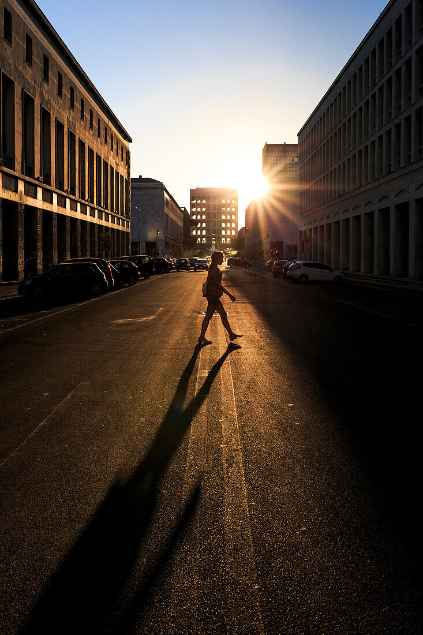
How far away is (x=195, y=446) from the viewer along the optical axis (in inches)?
205

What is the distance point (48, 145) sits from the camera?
39875 millimetres

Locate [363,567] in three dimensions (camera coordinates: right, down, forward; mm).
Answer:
(799, 1317, 3143)

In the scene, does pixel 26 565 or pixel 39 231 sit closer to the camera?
pixel 26 565

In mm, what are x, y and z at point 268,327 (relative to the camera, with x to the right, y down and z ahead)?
(1370, 228, 14320)

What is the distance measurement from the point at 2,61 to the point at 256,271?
129 ft

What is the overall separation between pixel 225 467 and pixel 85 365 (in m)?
4.96

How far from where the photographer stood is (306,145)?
79938mm

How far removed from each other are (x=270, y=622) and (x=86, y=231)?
50.5 m

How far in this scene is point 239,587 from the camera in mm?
2951

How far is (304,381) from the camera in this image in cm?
795

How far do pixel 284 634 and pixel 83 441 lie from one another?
3128 mm

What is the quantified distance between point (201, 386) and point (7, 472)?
11.1ft

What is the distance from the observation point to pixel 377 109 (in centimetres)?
4572

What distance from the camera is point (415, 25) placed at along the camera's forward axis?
3641cm

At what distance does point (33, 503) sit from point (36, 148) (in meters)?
35.8

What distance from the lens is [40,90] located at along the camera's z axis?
123ft

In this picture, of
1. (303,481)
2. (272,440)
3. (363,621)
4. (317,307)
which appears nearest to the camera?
(363,621)

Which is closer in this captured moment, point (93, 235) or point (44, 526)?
point (44, 526)

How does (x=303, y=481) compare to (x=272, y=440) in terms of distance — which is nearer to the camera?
(x=303, y=481)

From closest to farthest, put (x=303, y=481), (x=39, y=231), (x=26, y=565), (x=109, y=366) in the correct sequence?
(x=26, y=565)
(x=303, y=481)
(x=109, y=366)
(x=39, y=231)

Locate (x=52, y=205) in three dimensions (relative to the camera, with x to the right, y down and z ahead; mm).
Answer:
(-10655, -7536, 40094)

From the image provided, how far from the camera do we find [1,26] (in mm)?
29984
